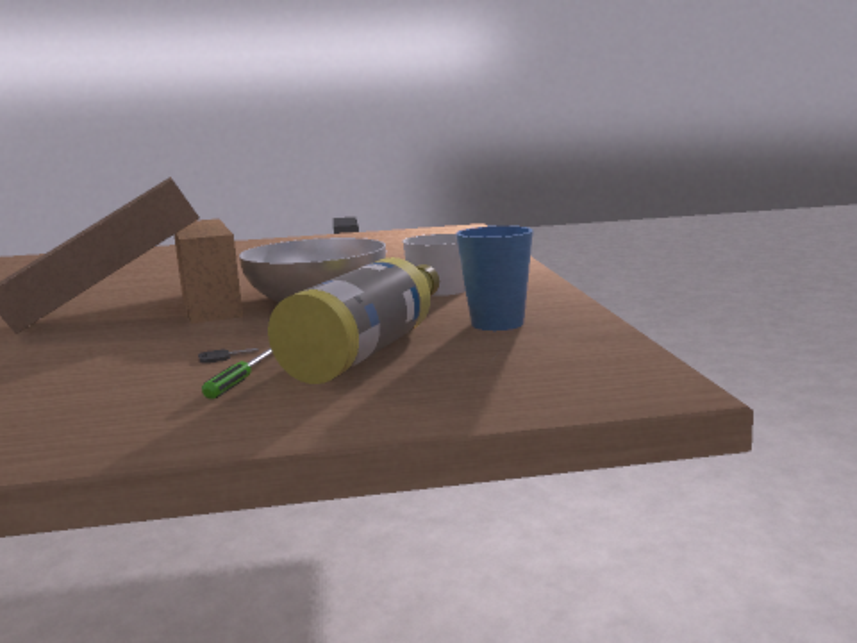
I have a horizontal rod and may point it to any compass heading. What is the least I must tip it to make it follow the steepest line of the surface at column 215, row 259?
90 degrees
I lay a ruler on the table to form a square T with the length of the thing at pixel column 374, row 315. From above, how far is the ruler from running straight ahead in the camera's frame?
66 degrees
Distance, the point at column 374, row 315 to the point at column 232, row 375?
11 cm
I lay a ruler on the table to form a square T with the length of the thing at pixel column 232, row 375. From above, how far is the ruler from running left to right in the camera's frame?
17 degrees
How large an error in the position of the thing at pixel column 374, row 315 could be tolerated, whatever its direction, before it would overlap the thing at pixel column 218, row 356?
6 cm
